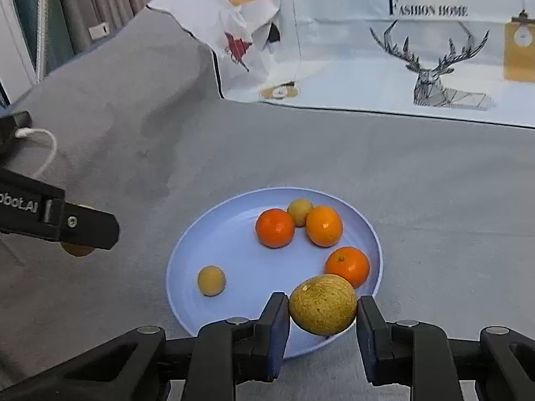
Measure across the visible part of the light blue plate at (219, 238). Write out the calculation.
Real size ≈ 19.5 cm
Edges: (166, 274), (374, 230)
Apparent size = √((374 − 166)² + (274 − 230)²) = 213 px
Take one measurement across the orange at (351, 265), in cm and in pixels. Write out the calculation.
Real size ≈ 3.7 cm
Edges: (329, 255), (368, 274)
Apparent size = √((368 − 329)² + (274 − 255)²) = 43 px
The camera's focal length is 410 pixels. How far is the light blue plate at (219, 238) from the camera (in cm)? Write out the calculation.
Distance from the camera = focal length × real size / apparent size = 410 × 19.5 / 213 = 37.5 cm
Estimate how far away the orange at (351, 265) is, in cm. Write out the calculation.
Distance from the camera = focal length × real size / apparent size = 410 × 3.7 / 43 = 35.3 cm
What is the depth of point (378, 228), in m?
0.41
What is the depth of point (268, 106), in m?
0.59
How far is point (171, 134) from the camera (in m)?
0.48
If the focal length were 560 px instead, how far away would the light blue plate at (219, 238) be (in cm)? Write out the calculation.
Distance from the camera = focal length × real size / apparent size = 560 × 19.5 / 213 = 51.3 cm
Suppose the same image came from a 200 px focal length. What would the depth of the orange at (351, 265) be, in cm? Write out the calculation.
Distance from the camera = focal length × real size / apparent size = 200 × 3.7 / 43 = 17.2 cm
